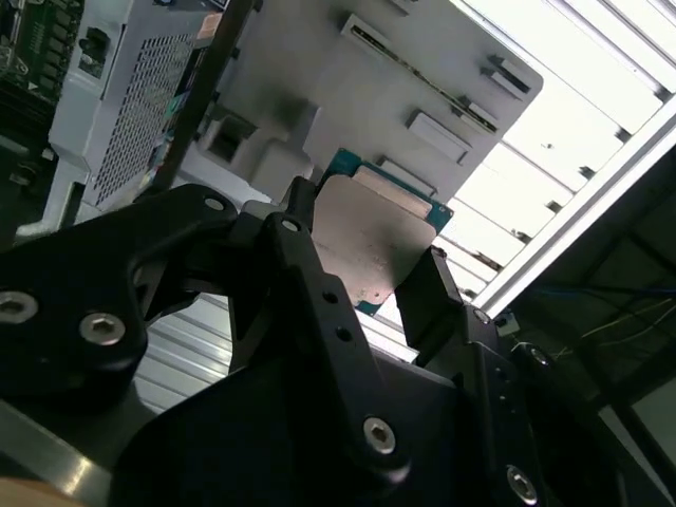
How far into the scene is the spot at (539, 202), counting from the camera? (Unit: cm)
39

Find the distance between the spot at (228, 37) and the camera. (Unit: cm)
31

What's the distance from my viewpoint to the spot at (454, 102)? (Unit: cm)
33

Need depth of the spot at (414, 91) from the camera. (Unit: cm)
34

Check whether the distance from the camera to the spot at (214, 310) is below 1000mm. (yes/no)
yes

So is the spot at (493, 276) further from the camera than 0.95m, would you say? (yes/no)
no

